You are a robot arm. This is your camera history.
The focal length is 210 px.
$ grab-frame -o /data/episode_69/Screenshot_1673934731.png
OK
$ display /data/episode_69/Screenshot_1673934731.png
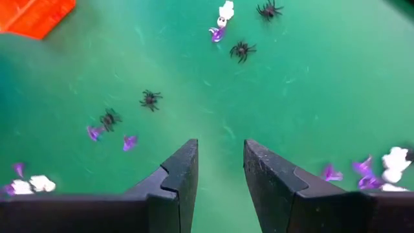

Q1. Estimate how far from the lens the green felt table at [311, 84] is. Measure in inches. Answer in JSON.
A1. {"value_in": 10}

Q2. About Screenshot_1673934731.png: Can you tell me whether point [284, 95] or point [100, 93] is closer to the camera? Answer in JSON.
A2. {"value": "point [284, 95]"}

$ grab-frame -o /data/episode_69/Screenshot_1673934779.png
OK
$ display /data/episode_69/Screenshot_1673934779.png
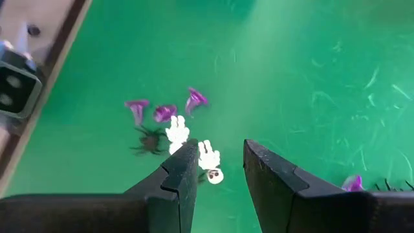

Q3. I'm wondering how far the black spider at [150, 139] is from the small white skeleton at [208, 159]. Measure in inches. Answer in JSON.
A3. {"value_in": 2}

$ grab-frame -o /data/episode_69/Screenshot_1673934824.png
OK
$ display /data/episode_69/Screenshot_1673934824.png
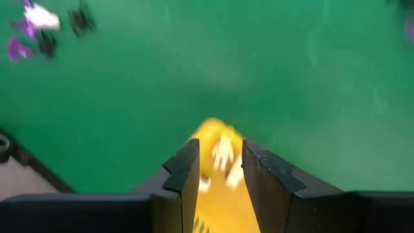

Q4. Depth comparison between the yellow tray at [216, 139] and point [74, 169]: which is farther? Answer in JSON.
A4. {"value": "point [74, 169]"}

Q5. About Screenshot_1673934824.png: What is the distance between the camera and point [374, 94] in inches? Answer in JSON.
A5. {"value_in": 6}

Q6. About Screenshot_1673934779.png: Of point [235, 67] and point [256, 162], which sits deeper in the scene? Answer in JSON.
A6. {"value": "point [235, 67]"}

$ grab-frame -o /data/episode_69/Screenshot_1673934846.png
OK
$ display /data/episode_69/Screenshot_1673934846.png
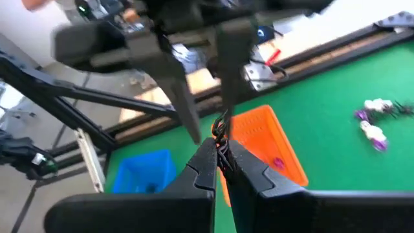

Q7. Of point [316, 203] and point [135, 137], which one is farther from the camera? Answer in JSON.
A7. {"value": "point [135, 137]"}

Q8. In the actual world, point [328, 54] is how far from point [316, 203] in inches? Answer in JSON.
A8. {"value_in": 20}

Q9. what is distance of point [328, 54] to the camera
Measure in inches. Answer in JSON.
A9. {"value_in": 18}

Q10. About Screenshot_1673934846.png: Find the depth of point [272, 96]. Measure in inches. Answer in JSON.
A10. {"value_in": 18}

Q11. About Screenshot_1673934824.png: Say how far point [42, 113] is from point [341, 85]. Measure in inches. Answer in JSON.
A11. {"value_in": 12}

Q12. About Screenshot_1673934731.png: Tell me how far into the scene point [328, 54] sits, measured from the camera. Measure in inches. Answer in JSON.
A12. {"value_in": 10}

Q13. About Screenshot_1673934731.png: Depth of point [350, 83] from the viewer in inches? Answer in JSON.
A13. {"value_in": 10}

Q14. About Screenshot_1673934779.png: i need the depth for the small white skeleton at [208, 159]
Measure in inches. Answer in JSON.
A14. {"value_in": 7}

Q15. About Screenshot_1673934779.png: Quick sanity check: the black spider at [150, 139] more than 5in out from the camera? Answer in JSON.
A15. {"value": true}

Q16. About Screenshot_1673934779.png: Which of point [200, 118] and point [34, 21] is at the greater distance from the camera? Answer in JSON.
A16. {"value": "point [34, 21]"}

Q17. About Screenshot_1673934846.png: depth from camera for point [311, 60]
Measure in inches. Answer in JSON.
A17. {"value_in": 19}

